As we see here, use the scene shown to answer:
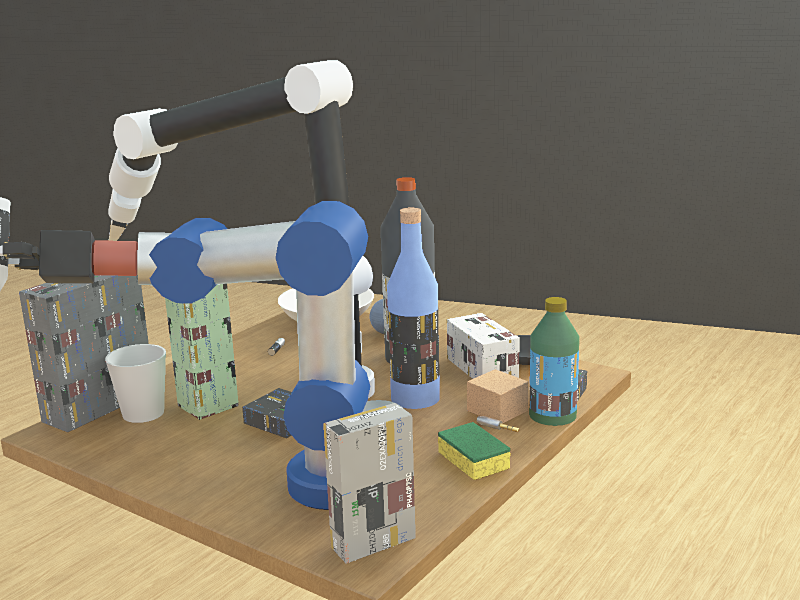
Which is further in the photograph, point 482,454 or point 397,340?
point 397,340

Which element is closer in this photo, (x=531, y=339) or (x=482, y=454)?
(x=482, y=454)

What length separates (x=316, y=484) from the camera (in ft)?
3.846

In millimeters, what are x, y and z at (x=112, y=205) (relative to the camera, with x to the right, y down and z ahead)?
(-476, -157, 1569)

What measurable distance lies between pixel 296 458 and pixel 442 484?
0.634ft

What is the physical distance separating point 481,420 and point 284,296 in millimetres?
589

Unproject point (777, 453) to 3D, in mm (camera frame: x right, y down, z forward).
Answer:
(1160, 472, 2909)

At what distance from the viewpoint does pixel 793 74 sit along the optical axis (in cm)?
350.1

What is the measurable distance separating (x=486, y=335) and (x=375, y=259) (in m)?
2.865

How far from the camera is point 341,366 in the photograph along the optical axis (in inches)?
45.09

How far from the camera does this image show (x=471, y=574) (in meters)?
2.381

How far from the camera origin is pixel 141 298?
1473mm

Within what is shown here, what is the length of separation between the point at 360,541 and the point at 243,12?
3543mm

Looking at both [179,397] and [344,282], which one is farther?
[179,397]

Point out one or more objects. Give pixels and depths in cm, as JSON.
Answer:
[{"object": "bottle", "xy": [413, 321], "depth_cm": 139.4}]

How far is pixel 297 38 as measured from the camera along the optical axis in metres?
4.145

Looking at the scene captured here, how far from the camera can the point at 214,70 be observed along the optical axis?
14.237 feet

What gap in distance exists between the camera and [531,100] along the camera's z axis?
152.48 inches
